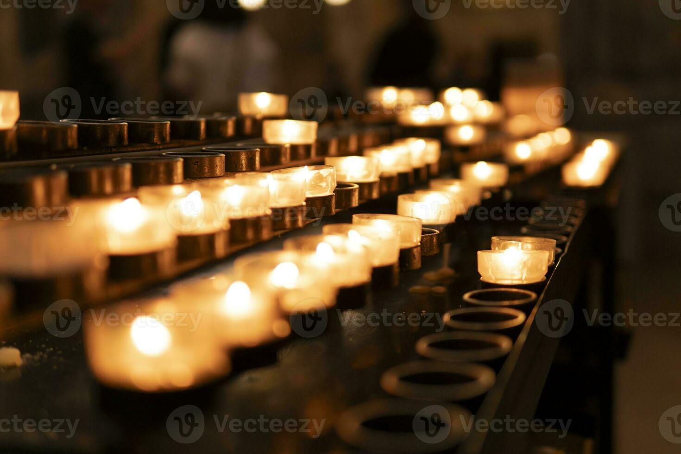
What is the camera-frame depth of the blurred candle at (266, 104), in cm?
153.5
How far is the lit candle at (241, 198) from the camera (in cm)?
121.0
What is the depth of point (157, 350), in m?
1.004
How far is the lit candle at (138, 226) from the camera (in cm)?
109.6
